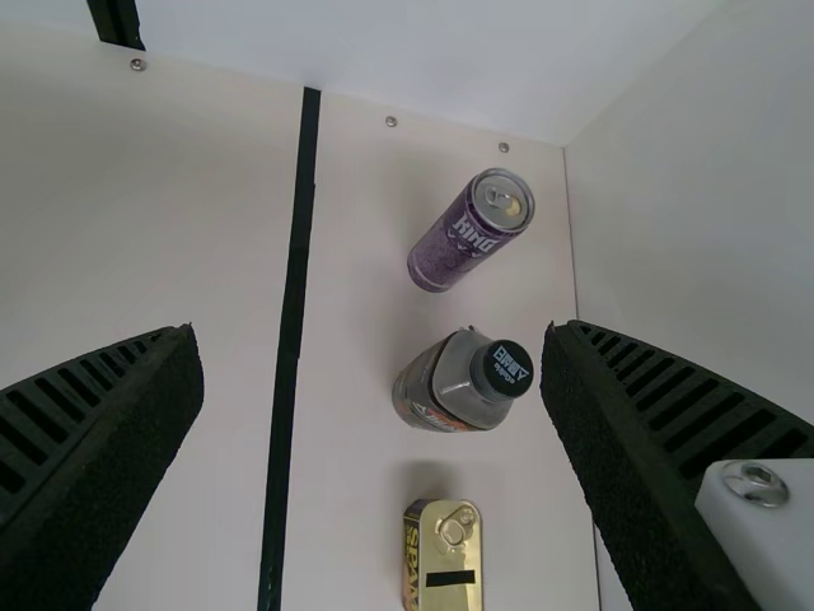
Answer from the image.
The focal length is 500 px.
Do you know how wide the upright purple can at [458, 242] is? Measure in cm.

It's about 5 cm across.

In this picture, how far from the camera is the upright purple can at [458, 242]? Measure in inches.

About 16 in.

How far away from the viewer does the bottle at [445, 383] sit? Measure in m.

Somewhere near 0.36 m.

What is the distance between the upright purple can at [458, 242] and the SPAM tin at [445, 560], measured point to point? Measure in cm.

It's about 26 cm.

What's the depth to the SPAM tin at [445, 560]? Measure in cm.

I'd estimate 40 cm.

